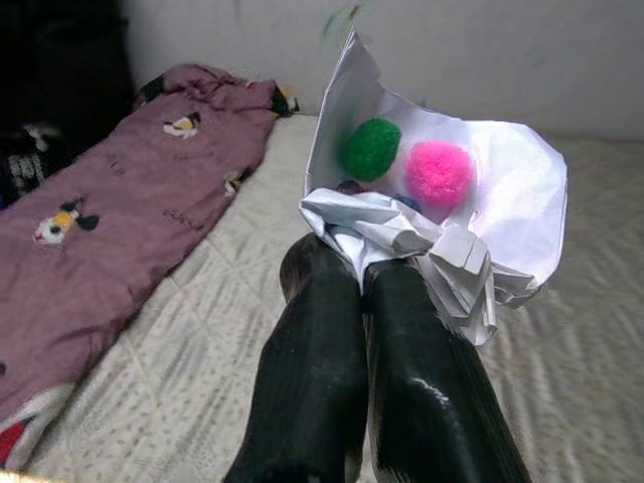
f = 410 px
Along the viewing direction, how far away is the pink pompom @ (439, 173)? about 12.1 centimeters
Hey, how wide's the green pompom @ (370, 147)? about 1.5 centimeters
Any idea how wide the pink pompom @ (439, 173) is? about 2.1 centimeters
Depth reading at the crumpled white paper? about 12.3 centimeters
